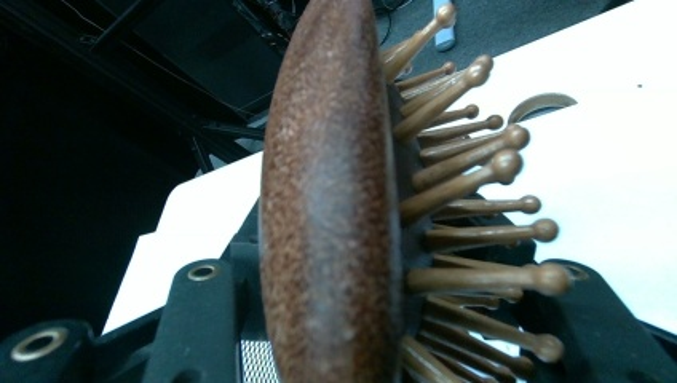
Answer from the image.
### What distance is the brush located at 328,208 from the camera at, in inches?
2.1 in

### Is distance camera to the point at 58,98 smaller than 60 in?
Yes

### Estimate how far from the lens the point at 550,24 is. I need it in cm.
103.8 cm

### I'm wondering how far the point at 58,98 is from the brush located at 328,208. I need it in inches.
58.1 in

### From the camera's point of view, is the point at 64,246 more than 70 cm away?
Yes

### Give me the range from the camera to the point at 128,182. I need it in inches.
52.5 in

